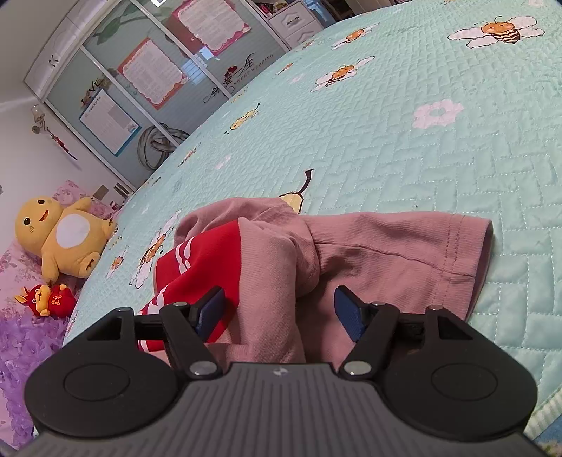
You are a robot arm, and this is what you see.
Tell me the distance between the camera and the surface at (418, 78). Measure in centimeters. Answer in a sentence. The scene depth at the surface at (418, 78) is 25.8 centimeters.
Say which is more distant from the camera: the surface at (252, 341) or the surface at (214, 101). Answer in a sentence. Comparing the surface at (252, 341) with the surface at (214, 101), the object at greater depth is the surface at (214, 101).
How far does the surface at (217, 57) sit from the surface at (284, 146)? Measure in centimeters. Answer in a sentence. In the real scene, the surface at (284, 146) and the surface at (217, 57) are separated by 213.4 centimeters, point to point.
